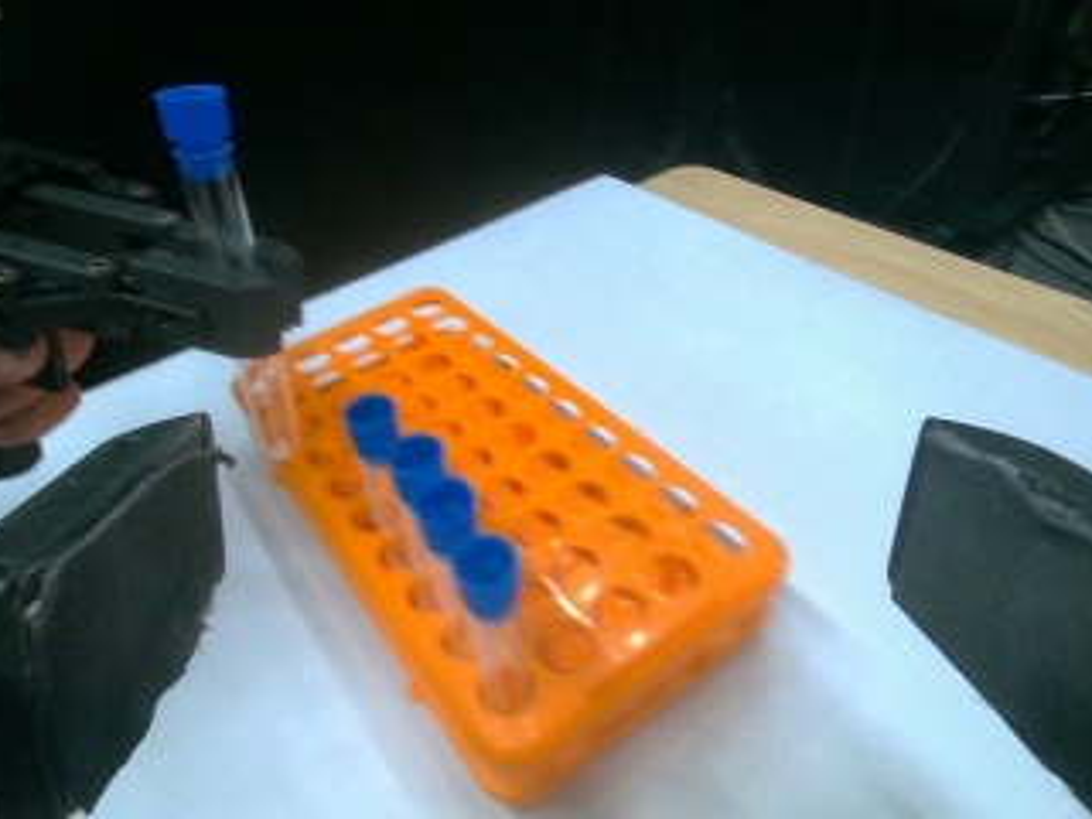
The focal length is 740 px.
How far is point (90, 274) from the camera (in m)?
0.189
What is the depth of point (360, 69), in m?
1.078
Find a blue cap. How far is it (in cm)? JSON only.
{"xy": [489, 561], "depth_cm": 17.5}
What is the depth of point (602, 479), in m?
0.283
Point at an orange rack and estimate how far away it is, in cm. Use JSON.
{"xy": [653, 568], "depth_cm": 25.2}
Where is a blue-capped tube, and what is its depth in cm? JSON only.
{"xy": [196, 127], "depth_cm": 17.8}
